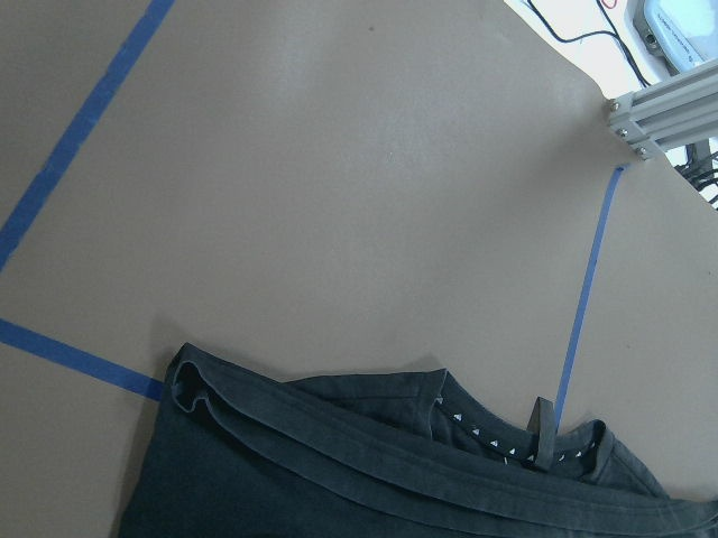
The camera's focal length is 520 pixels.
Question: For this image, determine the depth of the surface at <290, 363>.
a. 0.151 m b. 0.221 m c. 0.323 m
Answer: c.

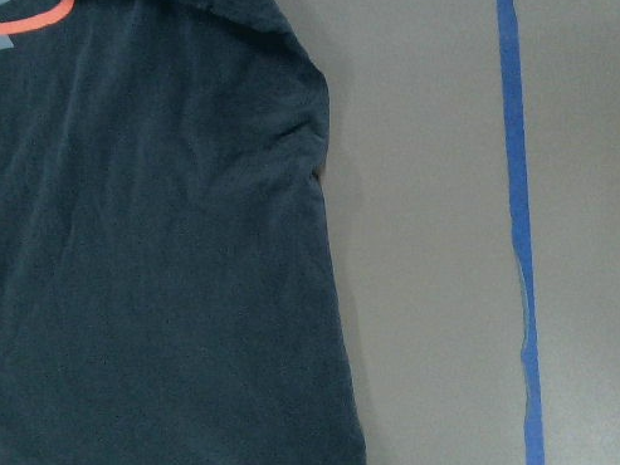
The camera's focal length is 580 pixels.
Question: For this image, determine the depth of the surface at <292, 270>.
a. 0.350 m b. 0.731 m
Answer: a.

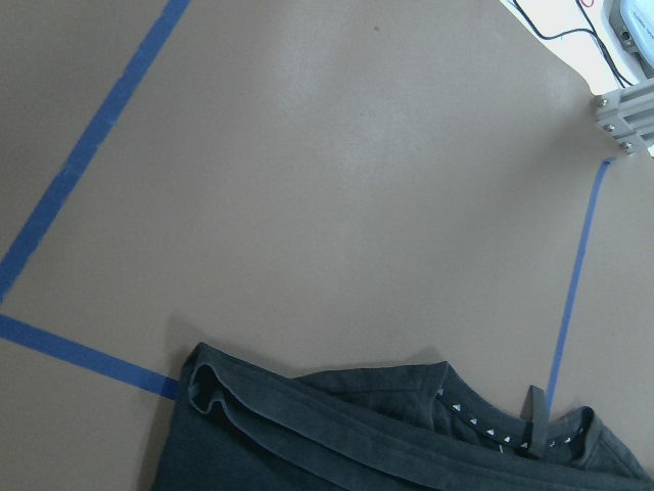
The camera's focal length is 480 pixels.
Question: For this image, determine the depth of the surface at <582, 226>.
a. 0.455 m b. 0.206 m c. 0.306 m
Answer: a.

